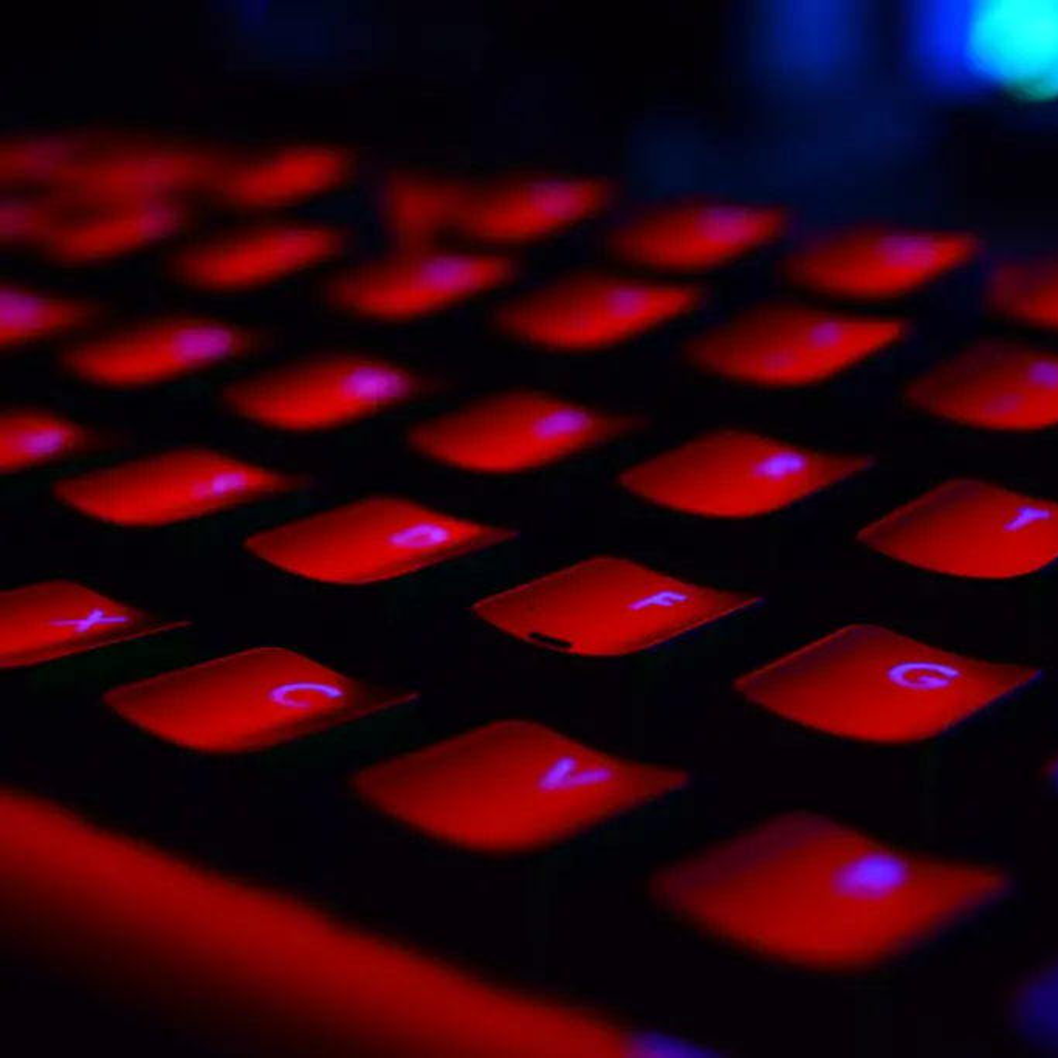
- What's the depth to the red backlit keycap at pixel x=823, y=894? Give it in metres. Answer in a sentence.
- The red backlit keycap at pixel x=823, y=894 appears at a camera distance of 0.121 metres.
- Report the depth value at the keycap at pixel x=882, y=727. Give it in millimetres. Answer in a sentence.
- The range from the camera to the keycap at pixel x=882, y=727 is 131 millimetres.
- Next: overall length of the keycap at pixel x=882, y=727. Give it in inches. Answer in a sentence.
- Measured end to end, the keycap at pixel x=882, y=727 is approximately 0.7 inches.
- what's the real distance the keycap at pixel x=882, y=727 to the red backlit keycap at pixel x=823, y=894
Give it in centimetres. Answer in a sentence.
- distance from the keycap at pixel x=882, y=727 to the red backlit keycap at pixel x=823, y=894 is roughly 1.3 centimetres
